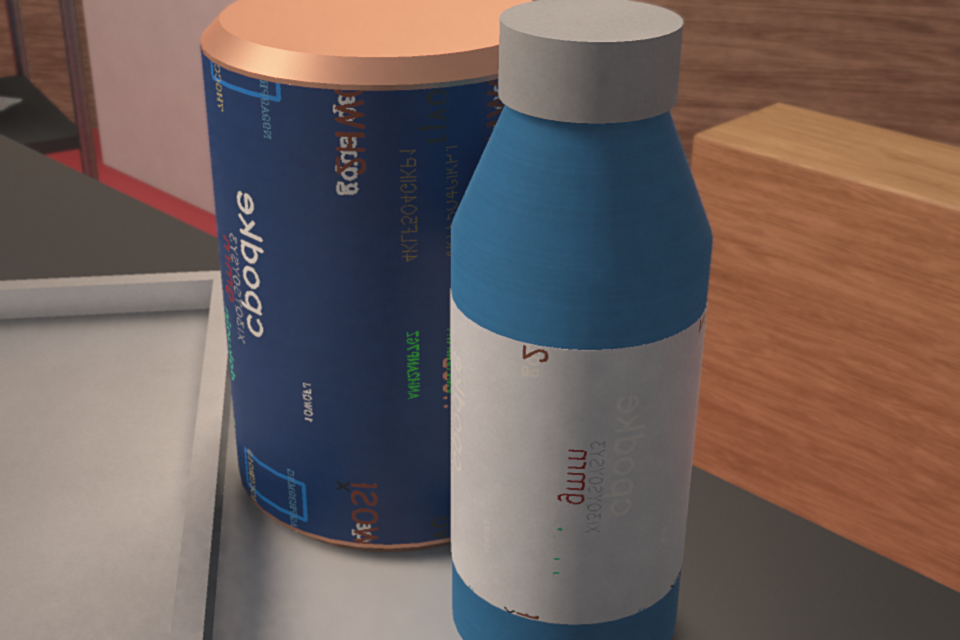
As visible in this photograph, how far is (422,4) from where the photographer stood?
271 mm

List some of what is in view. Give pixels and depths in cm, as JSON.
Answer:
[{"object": "can", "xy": [346, 250], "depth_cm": 24.7}]

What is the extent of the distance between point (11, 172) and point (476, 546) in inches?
12.69

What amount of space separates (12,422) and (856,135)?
1.470m

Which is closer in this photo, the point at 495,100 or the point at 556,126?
the point at 556,126

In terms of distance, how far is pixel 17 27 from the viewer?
1.621 m

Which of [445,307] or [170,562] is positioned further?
[170,562]

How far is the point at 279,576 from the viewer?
0.276 m

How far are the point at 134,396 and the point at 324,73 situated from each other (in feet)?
0.447

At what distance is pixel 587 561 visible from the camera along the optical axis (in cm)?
23.4

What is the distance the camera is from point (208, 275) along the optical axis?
1.253ft

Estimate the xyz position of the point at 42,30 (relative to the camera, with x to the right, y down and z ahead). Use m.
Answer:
(-1.055, -0.698, 3.130)

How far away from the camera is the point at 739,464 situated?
177.4 centimetres

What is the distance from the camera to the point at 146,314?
14.94 inches

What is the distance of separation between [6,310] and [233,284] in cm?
13.7

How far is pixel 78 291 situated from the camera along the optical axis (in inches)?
14.79

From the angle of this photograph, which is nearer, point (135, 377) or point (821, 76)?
point (135, 377)

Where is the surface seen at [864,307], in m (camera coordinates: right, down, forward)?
(0.460, -0.015, 1.553)
